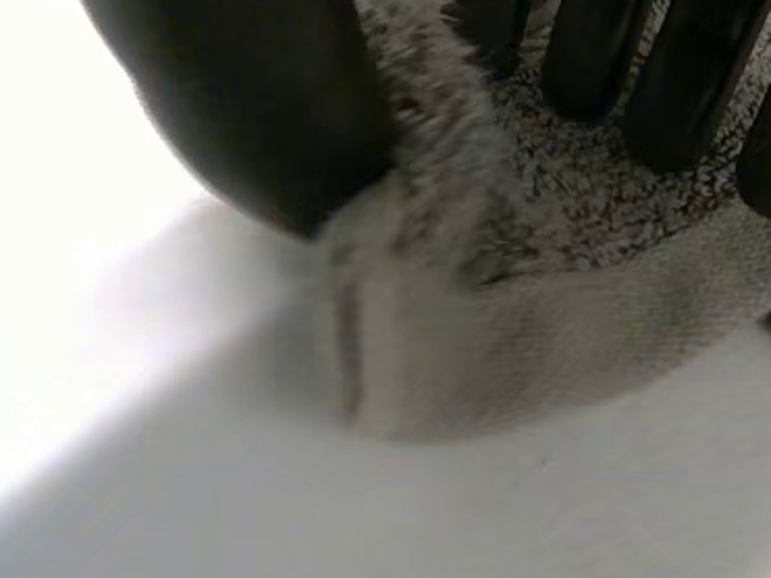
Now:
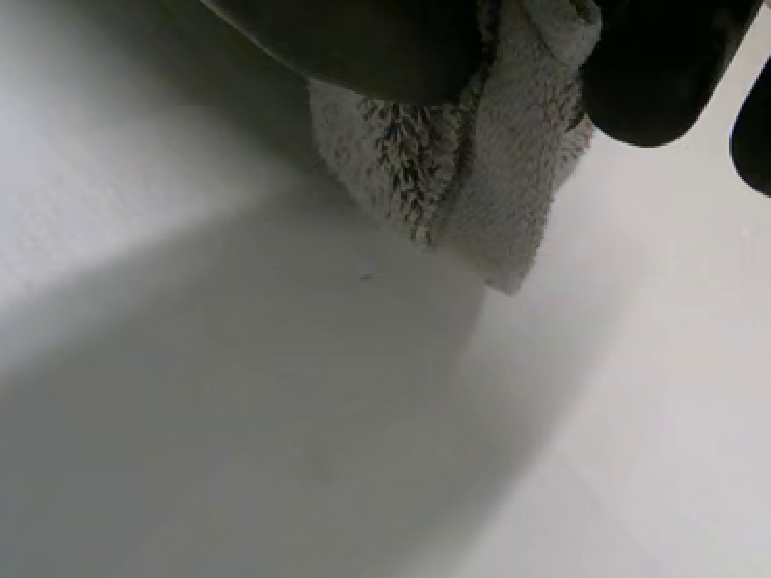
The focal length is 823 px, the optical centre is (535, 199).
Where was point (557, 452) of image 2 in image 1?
out of view
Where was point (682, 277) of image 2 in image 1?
out of view
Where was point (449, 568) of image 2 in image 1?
out of view
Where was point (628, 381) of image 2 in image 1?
out of view
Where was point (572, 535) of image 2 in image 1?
out of view
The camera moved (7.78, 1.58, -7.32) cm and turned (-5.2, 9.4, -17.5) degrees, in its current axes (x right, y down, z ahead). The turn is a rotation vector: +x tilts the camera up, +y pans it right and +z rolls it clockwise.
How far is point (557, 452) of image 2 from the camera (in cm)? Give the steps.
Same point in image 1: out of view, so can't triangulate
Estimated depth ≈ 20.9 cm
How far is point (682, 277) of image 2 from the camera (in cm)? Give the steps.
Same point in image 1: out of view, so can't triangulate
Estimated depth ≈ 30.0 cm
